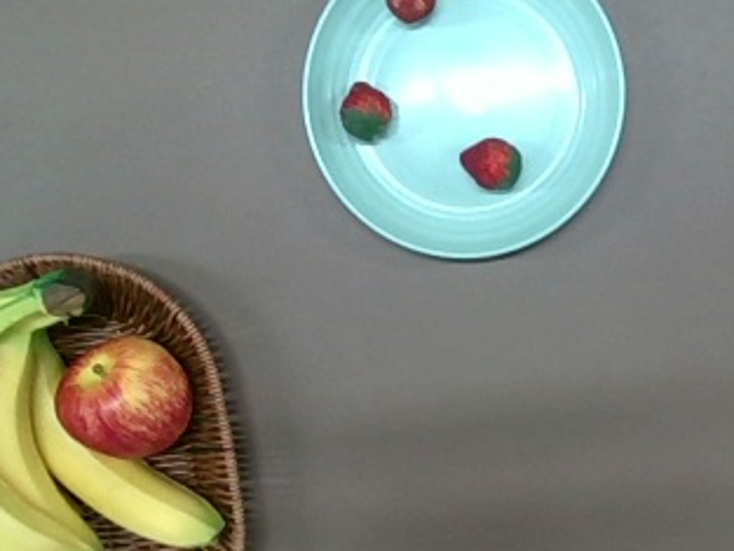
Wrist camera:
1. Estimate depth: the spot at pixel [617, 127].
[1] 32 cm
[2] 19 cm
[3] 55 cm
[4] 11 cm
3
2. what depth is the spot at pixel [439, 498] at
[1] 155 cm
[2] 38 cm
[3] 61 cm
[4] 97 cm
3
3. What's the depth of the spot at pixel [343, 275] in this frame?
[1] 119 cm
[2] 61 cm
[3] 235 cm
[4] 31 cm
2
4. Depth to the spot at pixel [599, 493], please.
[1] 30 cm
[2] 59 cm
2
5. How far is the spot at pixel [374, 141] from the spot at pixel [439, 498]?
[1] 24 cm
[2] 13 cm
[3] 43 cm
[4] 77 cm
1
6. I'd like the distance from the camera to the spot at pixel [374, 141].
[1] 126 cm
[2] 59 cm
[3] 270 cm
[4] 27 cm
2
